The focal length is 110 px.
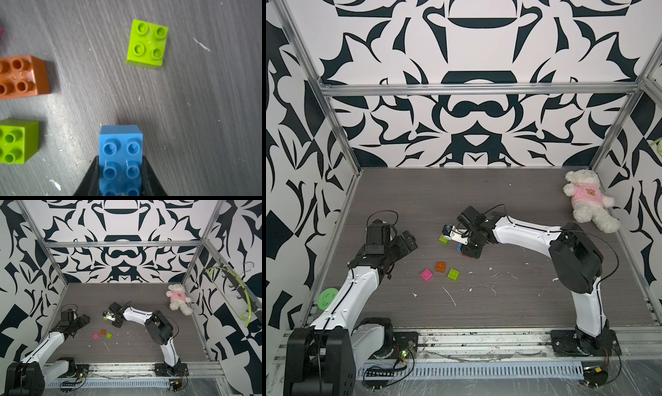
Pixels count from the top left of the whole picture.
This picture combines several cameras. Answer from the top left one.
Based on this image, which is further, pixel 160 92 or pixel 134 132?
pixel 160 92

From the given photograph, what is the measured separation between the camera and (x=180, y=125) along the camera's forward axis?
5.01 inches

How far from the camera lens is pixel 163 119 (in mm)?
124

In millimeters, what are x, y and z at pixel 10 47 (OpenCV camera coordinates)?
(-117, -46, 99)

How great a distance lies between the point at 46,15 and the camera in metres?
0.10

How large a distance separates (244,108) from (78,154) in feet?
0.64

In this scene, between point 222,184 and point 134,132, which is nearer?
point 134,132

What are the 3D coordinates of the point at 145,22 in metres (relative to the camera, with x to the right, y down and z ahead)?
(0.012, -0.057, 0.091)

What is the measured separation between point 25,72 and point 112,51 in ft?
0.25

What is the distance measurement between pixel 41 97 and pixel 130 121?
9.4 cm

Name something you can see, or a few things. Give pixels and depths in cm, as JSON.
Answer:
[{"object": "long blue lego brick", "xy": [120, 144], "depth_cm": 7.4}]

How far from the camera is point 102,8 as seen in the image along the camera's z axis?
0.11 meters

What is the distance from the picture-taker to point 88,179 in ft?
0.20

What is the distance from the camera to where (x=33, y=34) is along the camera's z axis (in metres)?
0.10

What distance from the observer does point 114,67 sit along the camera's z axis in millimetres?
113

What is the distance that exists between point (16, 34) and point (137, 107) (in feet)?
0.45

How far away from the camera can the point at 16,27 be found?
3.89 inches
